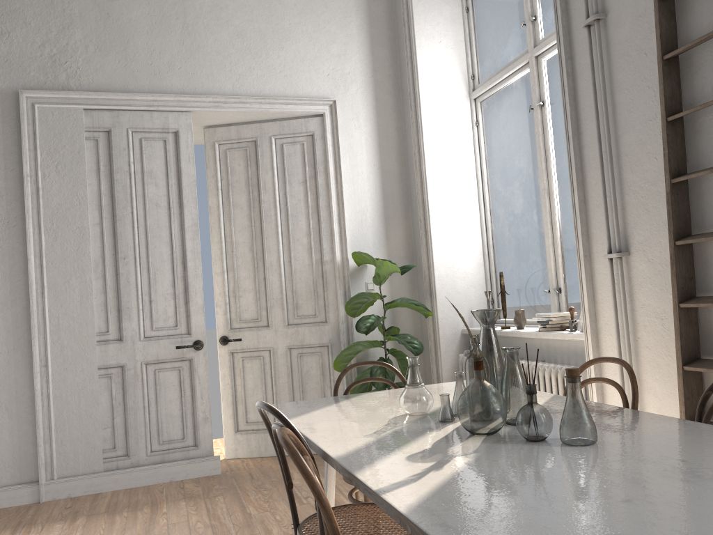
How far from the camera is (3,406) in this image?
431 cm

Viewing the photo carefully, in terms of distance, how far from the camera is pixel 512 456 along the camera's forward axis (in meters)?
1.67

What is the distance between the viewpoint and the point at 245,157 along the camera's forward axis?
5.26 meters

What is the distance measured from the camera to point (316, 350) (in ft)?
16.9

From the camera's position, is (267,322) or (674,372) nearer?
(674,372)

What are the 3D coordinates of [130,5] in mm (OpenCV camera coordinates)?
(-1741, -2061, 4757)

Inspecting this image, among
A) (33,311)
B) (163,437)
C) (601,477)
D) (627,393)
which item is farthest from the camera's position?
(163,437)

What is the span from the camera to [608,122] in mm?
2969

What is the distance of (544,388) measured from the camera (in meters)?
3.82

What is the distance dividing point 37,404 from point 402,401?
3.17 metres

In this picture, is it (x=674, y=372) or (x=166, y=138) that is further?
(x=166, y=138)

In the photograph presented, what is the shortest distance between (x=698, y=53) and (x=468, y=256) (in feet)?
8.98

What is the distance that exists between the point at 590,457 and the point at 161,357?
371cm

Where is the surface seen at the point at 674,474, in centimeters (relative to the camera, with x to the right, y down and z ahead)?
(73, 46, 141)

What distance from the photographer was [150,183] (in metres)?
4.75

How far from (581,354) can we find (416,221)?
1.98m

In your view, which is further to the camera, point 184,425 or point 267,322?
point 267,322

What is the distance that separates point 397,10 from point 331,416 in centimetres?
412

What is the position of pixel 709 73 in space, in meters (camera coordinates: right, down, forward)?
(1.41, -0.79, 2.46)

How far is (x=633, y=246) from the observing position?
2900 mm

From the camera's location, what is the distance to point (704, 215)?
2519 mm

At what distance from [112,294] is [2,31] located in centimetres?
205

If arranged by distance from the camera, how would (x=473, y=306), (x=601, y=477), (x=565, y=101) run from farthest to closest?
(x=473, y=306) → (x=565, y=101) → (x=601, y=477)
